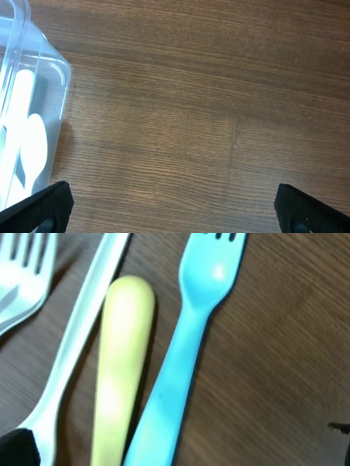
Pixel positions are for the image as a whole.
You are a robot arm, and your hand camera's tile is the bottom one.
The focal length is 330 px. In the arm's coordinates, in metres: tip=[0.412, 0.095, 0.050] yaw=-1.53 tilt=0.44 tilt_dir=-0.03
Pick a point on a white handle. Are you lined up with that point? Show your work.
White handle: pixel (89, 320)
Spot straight below the gripper: (187, 403)
Offset right in the image: about -0.045 m
Offset up in the image: about 0.036 m
Image right, in the arm's axes = (cos(yaw), sin(yaw)) = (cos(-1.53), sin(-1.53)) = (0.041, -0.999)
Image up, in the arm's axes = (-sin(yaw), cos(yaw)) = (0.999, 0.041)
Move = offset right * image right + offset up * image up = -0.045 * (0.041, -0.999) + 0.036 * (0.999, 0.041) = (0.034, 0.046) m
Goal = tip + move = (0.412, 0.095) + (0.034, 0.046) = (0.446, 0.141) m
Length of the move = sqrt(0.034^2 + 0.046^2) = 0.057 m
Lined up (within 0.02 m)? 0.057 >= 0.02, so no
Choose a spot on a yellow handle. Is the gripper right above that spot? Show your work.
Yellow handle: pixel (118, 379)
Spot straight below the gripper: (187, 403)
Offset right in the image: about -0.031 m
Offset up in the image: about 0.010 m
Image right, in the arm's axes = (cos(yaw), sin(yaw)) = (cos(-1.53), sin(-1.53)) = (0.041, -0.999)
Image up, in the arm's axes = (-sin(yaw), cos(yaw)) = (0.999, 0.041)
Move = offset right * image right + offset up * image up = -0.031 * (0.041, -0.999) + 0.010 * (0.999, 0.041) = (0.009, 0.031) m
Goal = tip + move = (0.412, 0.095) + (0.009, 0.031) = (0.421, 0.126) m
Length of the move = sqrt(0.009^2 + 0.031^2) = 0.032 m
Lined up (within 0.02 m)? 0.032 >= 0.02, so no
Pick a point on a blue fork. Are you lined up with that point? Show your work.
Blue fork: pixel (184, 339)
Spot straight below the gripper: (187, 403)
Offset right in the image: about -0.001 m
Offset up in the image: about 0.028 m
Image right, in the arm's axes = (cos(yaw), sin(yaw)) = (cos(-1.53), sin(-1.53)) = (0.041, -0.999)
Image up, in the arm's axes = (-sin(yaw), cos(yaw)) = (0.999, 0.041)
Move = offset right * image right + offset up * image up = -0.001 * (0.041, -0.999) + 0.028 * (0.999, 0.041) = (0.028, 0.002) m
Goal = tip + move = (0.412, 0.095) + (0.028, 0.002) = (0.440, 0.097) m
Length of the move = sqrt(0.028^2 + 0.002^2) = 0.028 m
Lined up (within 0.02 m)? 0.028 >= 0.02, so no
